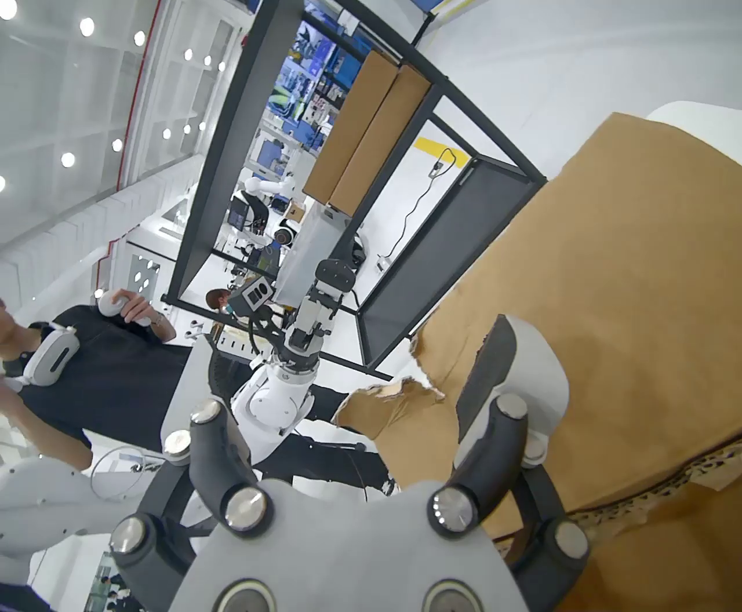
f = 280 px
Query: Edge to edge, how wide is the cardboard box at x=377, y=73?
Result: about 6.4 cm
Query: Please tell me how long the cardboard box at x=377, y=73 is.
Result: about 30.3 cm
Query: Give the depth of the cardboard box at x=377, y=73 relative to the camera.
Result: about 52.0 cm
